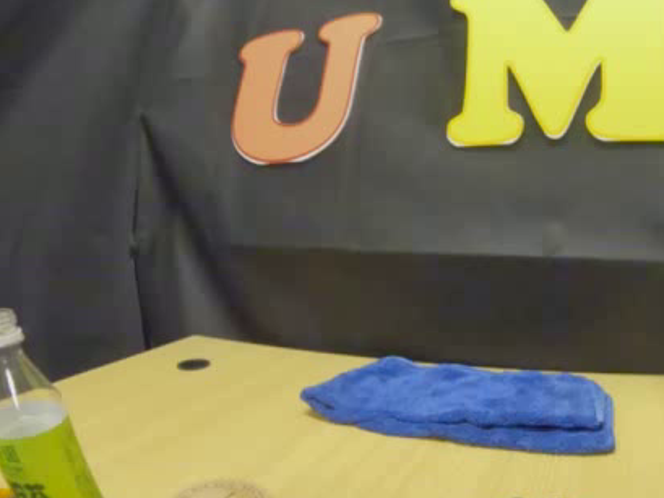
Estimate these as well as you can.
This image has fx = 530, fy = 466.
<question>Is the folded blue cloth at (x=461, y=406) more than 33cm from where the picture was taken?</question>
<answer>yes</answer>
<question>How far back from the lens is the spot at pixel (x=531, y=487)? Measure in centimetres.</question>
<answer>I'd estimate 38.0cm.</answer>
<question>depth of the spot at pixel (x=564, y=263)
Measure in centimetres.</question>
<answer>I'd say 63.3cm.</answer>
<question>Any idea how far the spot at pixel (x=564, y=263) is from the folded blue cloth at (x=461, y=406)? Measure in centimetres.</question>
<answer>About 26.6cm.</answer>
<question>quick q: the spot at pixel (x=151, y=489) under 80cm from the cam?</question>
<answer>yes</answer>
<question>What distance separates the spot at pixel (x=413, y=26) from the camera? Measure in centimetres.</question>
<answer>78.2cm.</answer>
